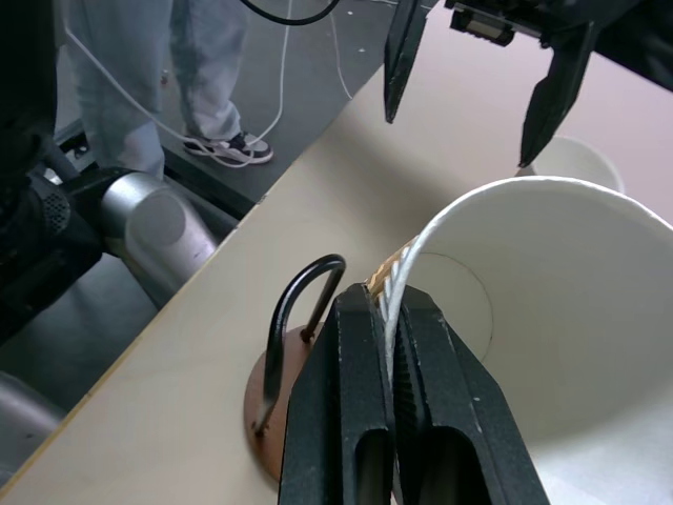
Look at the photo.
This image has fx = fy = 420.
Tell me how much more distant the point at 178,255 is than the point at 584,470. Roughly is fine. 14 in
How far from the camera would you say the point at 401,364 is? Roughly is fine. 3 in
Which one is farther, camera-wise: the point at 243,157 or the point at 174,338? The point at 243,157
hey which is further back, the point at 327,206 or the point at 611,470 The point at 327,206
